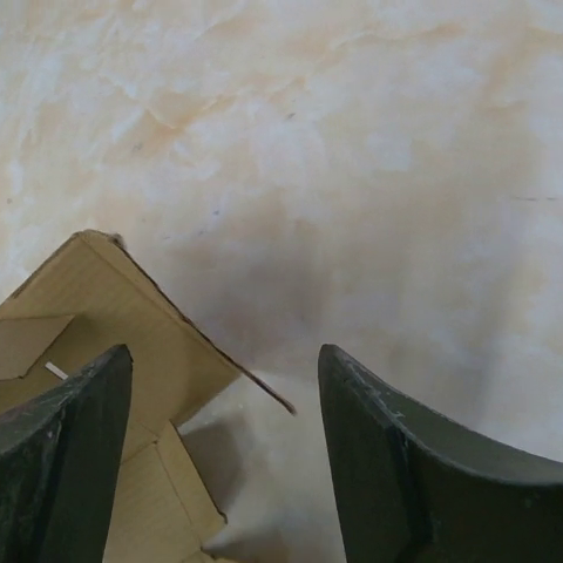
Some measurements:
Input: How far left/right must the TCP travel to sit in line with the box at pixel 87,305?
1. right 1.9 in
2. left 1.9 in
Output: 2.
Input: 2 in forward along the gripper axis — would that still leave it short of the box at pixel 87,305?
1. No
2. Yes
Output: 1.
